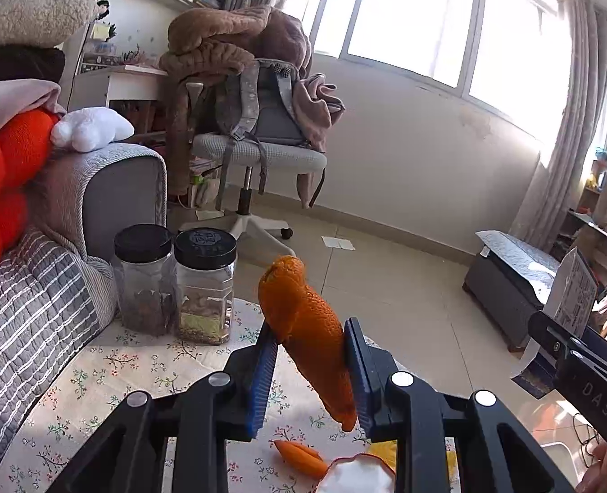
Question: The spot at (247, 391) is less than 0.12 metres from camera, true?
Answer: yes

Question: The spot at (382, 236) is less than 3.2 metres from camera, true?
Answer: yes

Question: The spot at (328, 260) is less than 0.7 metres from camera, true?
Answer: no

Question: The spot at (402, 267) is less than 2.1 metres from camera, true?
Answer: yes

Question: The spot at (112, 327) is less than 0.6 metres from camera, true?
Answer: yes

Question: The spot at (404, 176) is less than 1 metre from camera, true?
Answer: no

